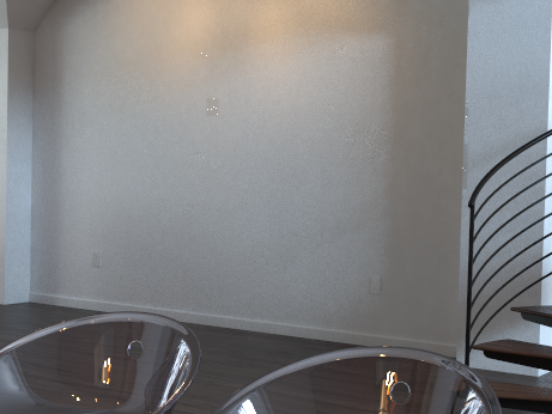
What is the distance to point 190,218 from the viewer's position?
9041 millimetres

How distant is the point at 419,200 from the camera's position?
25.5ft

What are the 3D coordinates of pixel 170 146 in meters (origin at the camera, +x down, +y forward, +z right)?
(-0.52, 9.16, -0.90)

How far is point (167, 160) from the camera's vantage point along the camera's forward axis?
9.19 meters

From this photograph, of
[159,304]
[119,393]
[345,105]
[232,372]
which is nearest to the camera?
[119,393]

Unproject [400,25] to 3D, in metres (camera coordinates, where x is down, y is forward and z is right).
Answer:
(-1.34, 7.86, 0.93)

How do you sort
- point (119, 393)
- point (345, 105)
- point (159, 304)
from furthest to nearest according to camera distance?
point (159, 304) > point (345, 105) > point (119, 393)

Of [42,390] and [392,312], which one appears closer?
[42,390]

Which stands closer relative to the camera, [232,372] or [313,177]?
[232,372]

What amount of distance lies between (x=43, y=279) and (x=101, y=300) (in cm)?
76

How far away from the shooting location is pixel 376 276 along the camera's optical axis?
26.3ft

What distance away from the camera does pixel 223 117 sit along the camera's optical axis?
8.83 m

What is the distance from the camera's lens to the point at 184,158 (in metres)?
9.07

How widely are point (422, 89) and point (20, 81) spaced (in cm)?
411

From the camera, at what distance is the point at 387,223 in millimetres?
7943

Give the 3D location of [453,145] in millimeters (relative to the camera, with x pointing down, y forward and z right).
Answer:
(-445, 7618, 1281)

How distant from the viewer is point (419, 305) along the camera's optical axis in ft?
25.6

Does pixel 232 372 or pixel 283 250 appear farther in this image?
pixel 283 250

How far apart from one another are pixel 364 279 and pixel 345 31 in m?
1.90

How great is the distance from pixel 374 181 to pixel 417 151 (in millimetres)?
427

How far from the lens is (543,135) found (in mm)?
6195

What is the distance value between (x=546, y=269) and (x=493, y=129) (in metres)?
1.01

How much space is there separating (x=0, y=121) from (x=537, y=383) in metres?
5.63
